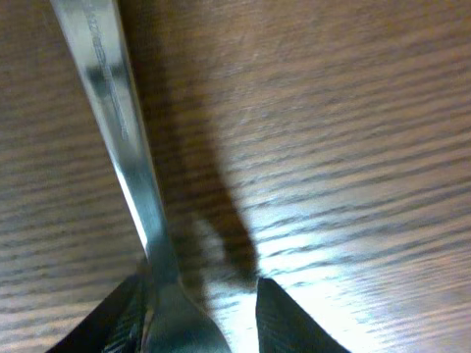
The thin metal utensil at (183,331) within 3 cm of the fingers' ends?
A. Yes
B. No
A.
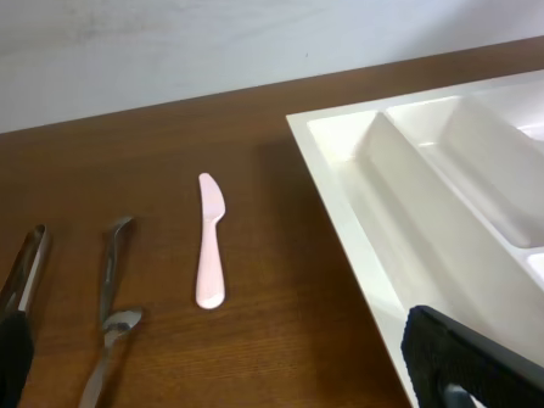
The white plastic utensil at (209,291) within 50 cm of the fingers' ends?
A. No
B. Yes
B.
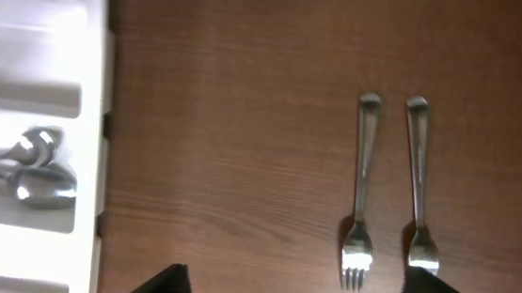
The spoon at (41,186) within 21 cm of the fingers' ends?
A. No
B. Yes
A.
